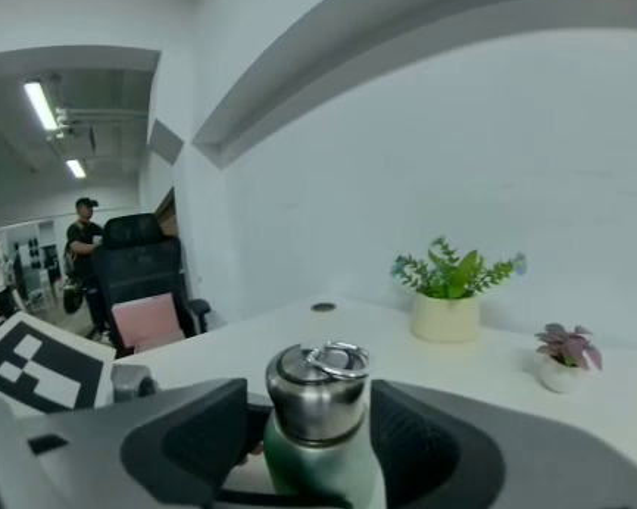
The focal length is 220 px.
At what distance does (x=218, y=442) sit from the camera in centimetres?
5.6

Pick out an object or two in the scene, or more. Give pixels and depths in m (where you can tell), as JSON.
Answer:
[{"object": "steel lid", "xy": [318, 392], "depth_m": 0.090}, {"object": "green potted plant", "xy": [447, 293], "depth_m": 0.337}, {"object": "small pink plant", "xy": [564, 353]}]

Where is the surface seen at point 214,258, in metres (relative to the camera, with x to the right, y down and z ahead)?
(-0.568, 0.014, 1.130)

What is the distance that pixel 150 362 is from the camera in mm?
303

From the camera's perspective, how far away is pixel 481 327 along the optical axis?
36.6 centimetres

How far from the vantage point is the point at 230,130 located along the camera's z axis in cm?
97.2

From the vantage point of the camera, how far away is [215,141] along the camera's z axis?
1071 millimetres

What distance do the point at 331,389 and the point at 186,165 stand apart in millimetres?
1284

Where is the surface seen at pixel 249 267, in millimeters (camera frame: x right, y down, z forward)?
(-334, 58, 1037)

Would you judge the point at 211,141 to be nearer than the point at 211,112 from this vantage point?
No

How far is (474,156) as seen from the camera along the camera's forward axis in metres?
0.362

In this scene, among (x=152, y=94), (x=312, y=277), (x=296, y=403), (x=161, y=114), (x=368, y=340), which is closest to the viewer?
(x=296, y=403)

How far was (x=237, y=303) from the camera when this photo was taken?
1.212m

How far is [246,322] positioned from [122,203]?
504.2cm

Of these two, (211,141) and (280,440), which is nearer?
(280,440)

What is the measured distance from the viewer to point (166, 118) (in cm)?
93.1

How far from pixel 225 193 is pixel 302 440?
48.42 inches

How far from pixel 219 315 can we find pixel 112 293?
628 millimetres
